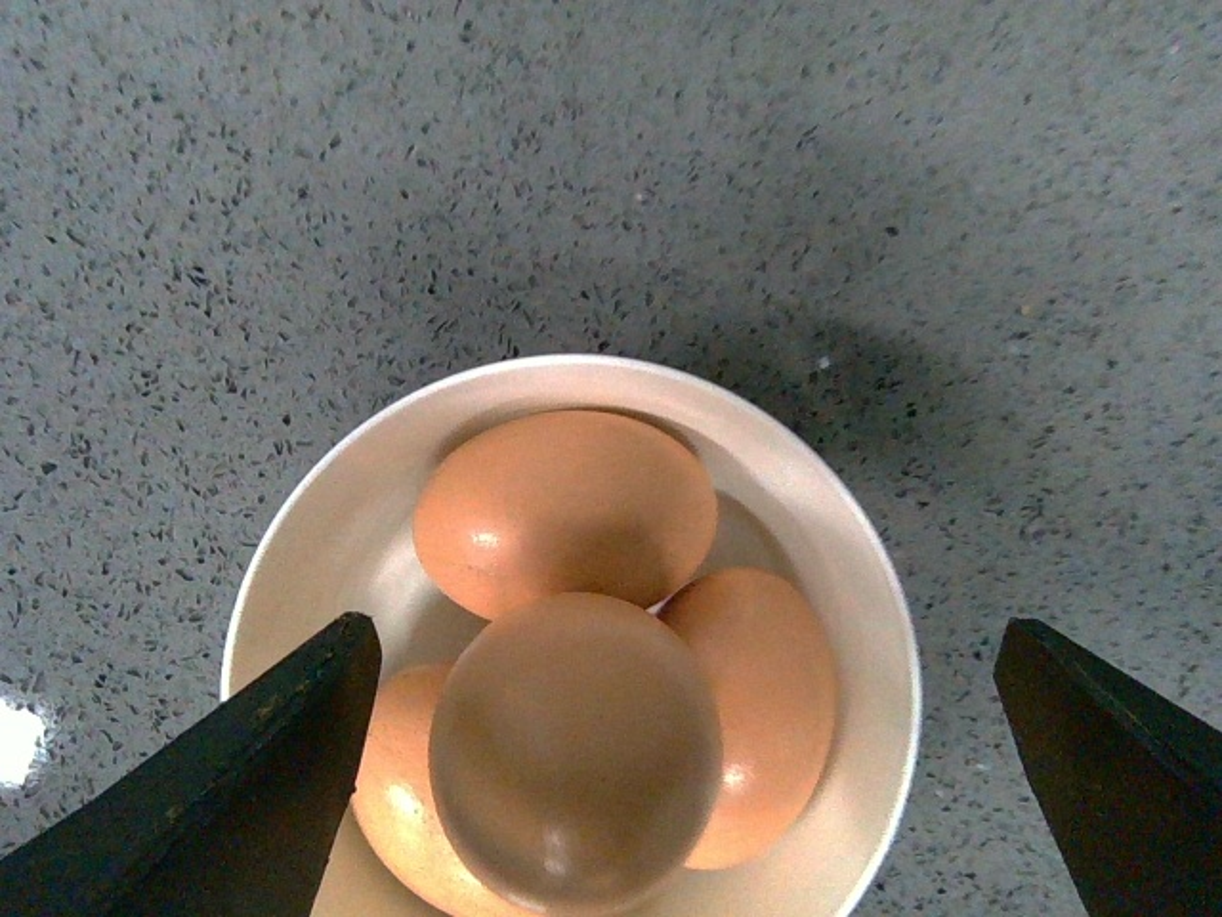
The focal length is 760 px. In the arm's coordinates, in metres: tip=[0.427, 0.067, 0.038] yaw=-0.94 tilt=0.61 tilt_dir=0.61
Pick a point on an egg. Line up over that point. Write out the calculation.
Egg: at (562, 501)
Where the gripper would land: (668, 633)
Error right in the picture ≈ -0.017 m
Error up in the picture ≈ 0.020 m
Picture right, in the arm's axes = (cos(yaw), sin(yaw)) = (cos(-0.94), sin(-0.94)) = (0.590, -0.808)
Picture up, in the arm's axes = (-sin(yaw), cos(yaw)) = (0.808, 0.590)
Move = error right × picture right + error up × picture up = -0.017 × (0.590, -0.808) + 0.020 × (0.808, 0.590) = (0.006, 0.026) m
Target = tip + move = (0.427, 0.067) + (0.006, 0.026) = (0.433, 0.093) m
Length of the move = √(0.006² + 0.026²) = 0.027 m
Lined up before the move (within 0.02 m)? 0.027 ≥ 0.02, so no
